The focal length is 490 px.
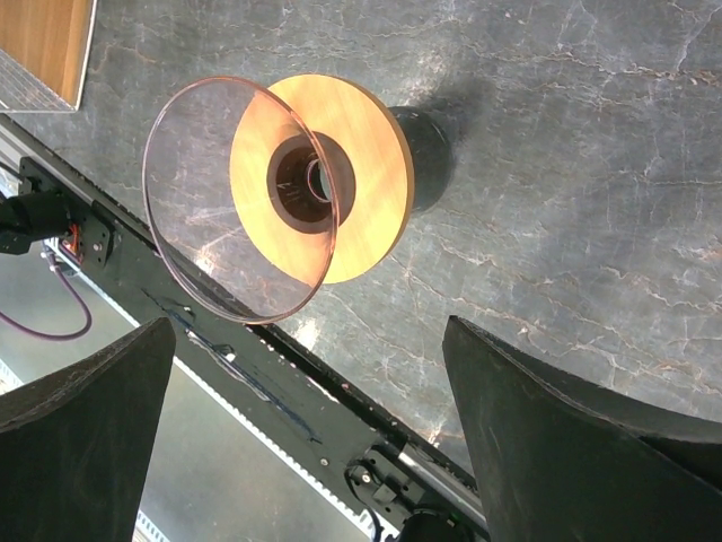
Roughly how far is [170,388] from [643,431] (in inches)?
25.66

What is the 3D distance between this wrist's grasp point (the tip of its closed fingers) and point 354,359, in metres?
0.34

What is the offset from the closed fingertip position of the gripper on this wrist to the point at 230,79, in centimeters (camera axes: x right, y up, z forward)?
(-3.8, 9.8, 5.0)

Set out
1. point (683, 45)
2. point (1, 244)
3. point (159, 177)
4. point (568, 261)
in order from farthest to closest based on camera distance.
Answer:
point (1, 244)
point (568, 261)
point (683, 45)
point (159, 177)

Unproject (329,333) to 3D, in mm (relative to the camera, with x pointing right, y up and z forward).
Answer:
(-32, -63, 488)

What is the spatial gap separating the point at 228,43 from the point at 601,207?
0.35m

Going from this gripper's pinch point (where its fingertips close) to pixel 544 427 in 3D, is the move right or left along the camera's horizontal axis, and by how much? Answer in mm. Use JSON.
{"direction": "right", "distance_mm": 49}

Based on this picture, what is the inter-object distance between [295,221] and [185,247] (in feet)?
0.22

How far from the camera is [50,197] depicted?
0.59 m

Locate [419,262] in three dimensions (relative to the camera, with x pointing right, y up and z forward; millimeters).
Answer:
(48, 7, 423)

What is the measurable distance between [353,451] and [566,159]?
1.144 ft

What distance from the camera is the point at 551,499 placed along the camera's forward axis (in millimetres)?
87

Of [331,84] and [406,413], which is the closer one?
[331,84]

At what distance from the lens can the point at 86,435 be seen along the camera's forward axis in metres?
0.09

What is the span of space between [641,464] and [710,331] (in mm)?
341

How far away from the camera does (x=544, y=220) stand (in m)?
0.37

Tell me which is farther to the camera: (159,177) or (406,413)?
(406,413)

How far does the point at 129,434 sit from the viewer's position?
108 mm

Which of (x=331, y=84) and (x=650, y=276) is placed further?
(x=650, y=276)

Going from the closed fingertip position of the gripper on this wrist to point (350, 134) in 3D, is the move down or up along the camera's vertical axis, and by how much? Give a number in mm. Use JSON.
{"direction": "up", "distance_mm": 91}

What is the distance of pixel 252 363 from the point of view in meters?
0.55

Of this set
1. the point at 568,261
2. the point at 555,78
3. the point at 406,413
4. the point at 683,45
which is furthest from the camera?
the point at 406,413

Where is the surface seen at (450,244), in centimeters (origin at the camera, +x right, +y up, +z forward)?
(7.2, 2.2, 40.5)

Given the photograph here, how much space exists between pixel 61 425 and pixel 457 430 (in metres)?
0.42

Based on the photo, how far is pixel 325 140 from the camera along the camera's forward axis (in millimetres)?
269

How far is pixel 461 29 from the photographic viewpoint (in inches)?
13.99

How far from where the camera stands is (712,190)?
1.054 feet
